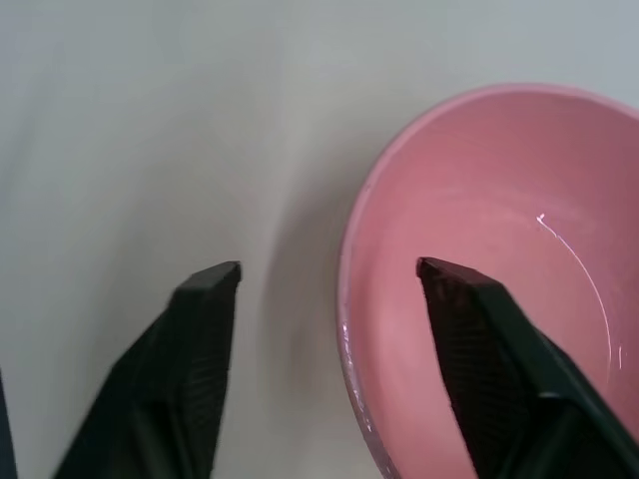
[request] What's the camera depth reading for pixel column 268, row 231 (centimetres)? A rough figure will do.
[reply] 16
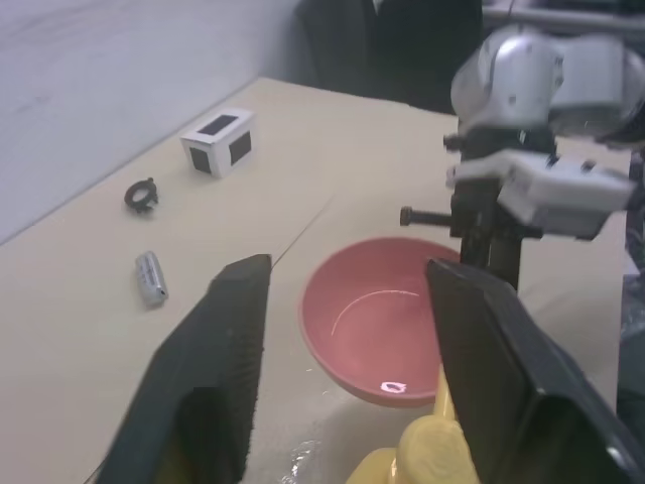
[request] What's the camera depth reading for pixel column 55, row 101 (centimetres)? A rough figure will do.
[reply] 54
